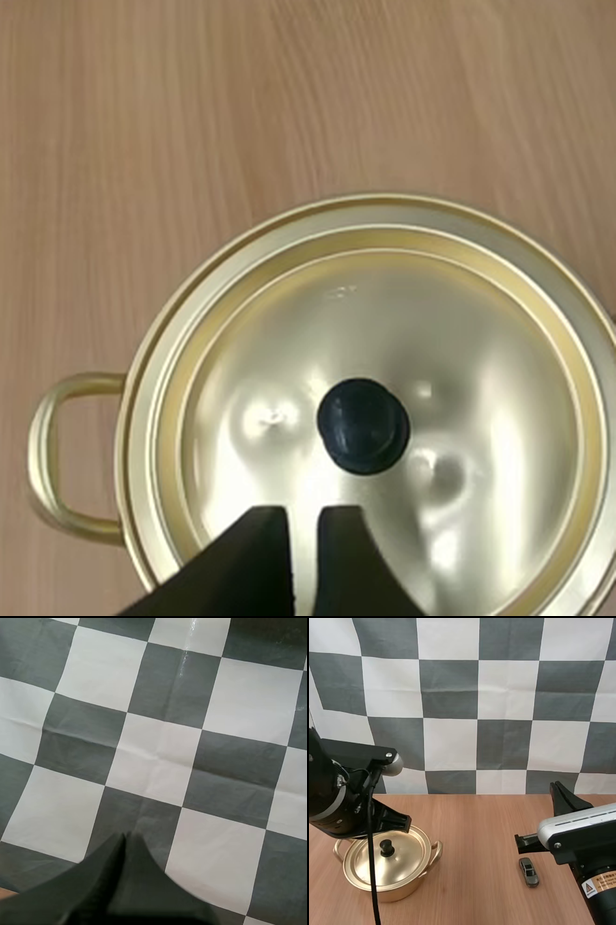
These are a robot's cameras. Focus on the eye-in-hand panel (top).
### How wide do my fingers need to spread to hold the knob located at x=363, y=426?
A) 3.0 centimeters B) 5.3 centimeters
A

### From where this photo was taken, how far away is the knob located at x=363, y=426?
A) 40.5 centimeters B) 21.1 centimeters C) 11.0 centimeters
B

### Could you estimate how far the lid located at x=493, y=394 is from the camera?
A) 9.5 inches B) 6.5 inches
A

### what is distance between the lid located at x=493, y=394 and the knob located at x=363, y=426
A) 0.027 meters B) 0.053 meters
B

